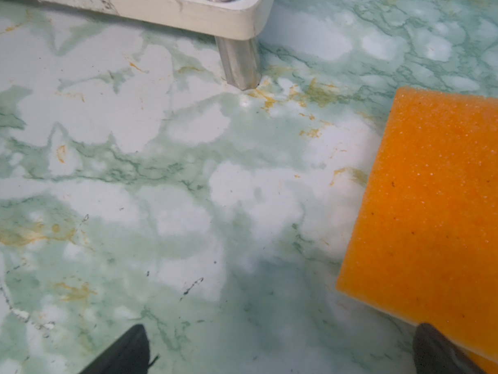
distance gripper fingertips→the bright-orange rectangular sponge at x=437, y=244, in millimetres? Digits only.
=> 82
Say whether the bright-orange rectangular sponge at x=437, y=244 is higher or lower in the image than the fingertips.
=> higher
